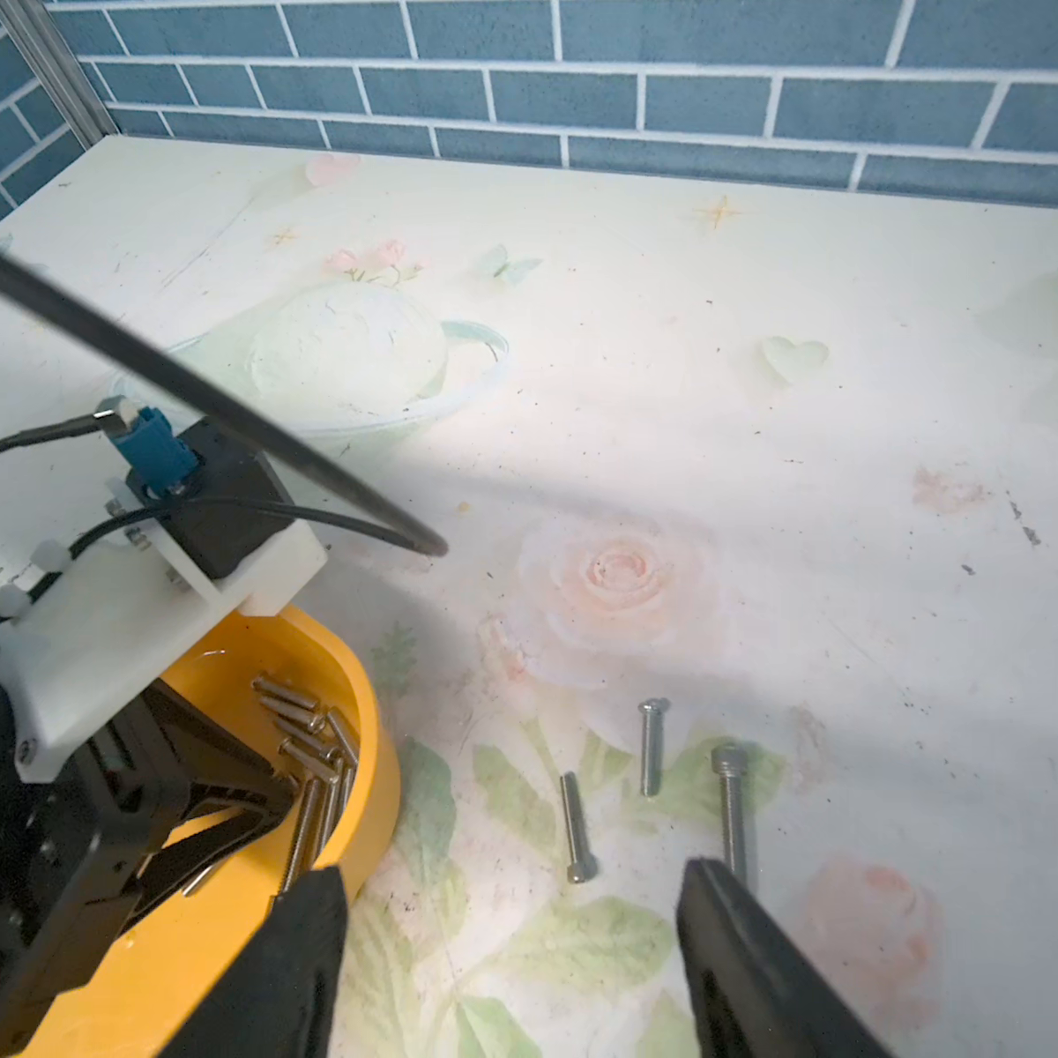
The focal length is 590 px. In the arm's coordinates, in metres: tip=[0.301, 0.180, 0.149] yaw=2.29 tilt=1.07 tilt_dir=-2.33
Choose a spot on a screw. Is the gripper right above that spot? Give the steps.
Screw: at (655, 707)
Where the gripper would land: (564, 941)
Gap right in the picture ≈ 0.042 m
Gap up in the picture ≈ 0.076 m
Picture right, in the arm's axes = (cos(yaw), sin(yaw)) = (cos(2.29), sin(2.29)) = (-0.659, 0.752)
Picture up, in the arm's axes = (-sin(yaw), cos(yaw)) = (-0.752, -0.659)
Move = gap right * picture right + gap up * picture up = 0.042 * (-0.659, 0.752) + 0.076 * (-0.752, -0.659) = (-0.085, -0.019) m
Goal = tip + move = (0.301, 0.180) + (-0.085, -0.019) = (0.216, 0.161) m
Length of the move = sqrt((-0.085)^2 + (-0.019)^2) = 0.087 m
Lined up (within 0.02 m)? 0.087 >= 0.02, so no
